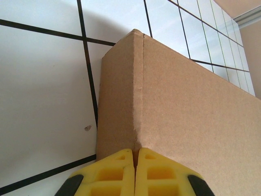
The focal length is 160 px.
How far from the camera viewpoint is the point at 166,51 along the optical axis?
13.1cm

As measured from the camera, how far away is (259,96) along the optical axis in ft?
2.135

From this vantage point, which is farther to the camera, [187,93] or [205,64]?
[205,64]

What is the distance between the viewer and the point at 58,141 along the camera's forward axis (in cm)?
11.2

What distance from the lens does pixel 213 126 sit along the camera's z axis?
0.511 feet

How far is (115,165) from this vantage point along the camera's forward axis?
0.236ft

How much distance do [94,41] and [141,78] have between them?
0.068m

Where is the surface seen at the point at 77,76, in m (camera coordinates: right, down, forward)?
(-0.043, -0.018, 0.131)

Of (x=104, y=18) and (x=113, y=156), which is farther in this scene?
(x=104, y=18)

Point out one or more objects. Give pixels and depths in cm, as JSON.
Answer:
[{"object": "paper box", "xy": [179, 102], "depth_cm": 13.0}]

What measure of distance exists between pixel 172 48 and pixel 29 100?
208 millimetres

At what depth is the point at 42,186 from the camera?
0.332 ft

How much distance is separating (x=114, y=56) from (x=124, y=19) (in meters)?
0.078

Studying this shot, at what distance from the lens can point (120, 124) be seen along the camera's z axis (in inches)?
4.19

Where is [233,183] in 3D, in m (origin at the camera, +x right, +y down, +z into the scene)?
(0.106, 0.086, 0.162)

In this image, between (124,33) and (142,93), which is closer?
(142,93)

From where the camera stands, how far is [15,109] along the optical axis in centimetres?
9.9

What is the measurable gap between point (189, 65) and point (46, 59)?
0.391ft
